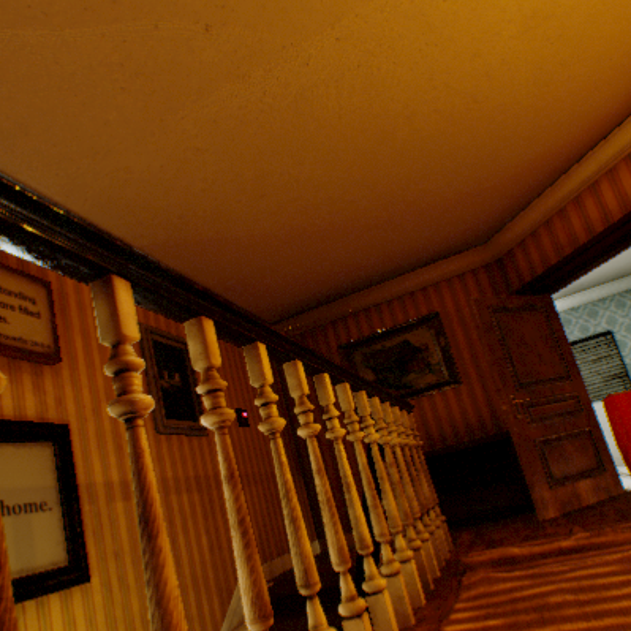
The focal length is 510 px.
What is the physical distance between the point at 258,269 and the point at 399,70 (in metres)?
2.60

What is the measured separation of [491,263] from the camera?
660 centimetres

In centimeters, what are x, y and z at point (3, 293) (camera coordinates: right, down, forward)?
(-192, -12, 309)

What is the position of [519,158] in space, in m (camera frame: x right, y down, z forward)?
(1.86, -1.39, 5.01)

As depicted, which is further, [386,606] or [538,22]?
[538,22]

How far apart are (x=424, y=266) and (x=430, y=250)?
429 mm

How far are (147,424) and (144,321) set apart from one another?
3.28 ft

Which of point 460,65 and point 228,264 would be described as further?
point 228,264

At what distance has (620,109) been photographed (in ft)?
15.5

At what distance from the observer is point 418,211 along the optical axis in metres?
5.41

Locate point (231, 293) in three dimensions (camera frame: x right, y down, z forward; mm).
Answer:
(-1004, -220, 6033)

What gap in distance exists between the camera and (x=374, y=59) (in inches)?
137

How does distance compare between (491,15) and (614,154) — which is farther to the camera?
(614,154)

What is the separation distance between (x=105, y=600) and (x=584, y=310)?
946 cm

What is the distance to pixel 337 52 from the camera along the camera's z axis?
3.36m

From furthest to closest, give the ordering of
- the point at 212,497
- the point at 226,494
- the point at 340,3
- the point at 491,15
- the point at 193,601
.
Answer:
the point at 212,497 > the point at 193,601 > the point at 491,15 > the point at 340,3 > the point at 226,494

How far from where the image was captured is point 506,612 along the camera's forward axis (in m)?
1.98

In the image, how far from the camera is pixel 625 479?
6241 mm

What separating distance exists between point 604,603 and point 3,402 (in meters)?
3.17

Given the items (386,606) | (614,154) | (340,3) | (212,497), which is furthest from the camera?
(614,154)

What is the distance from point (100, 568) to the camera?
300 centimetres

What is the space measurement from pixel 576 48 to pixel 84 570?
187 inches

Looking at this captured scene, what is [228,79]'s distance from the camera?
331 cm
